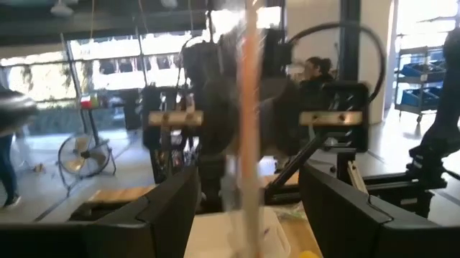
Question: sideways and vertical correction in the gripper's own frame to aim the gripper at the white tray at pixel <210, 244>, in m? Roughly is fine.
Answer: 0.05 m to the left, then 0.32 m down

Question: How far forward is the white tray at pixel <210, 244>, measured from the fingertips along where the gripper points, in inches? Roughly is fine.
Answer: 10 in

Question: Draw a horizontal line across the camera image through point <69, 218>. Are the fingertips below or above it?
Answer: above

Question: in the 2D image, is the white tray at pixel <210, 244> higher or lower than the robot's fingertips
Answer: lower

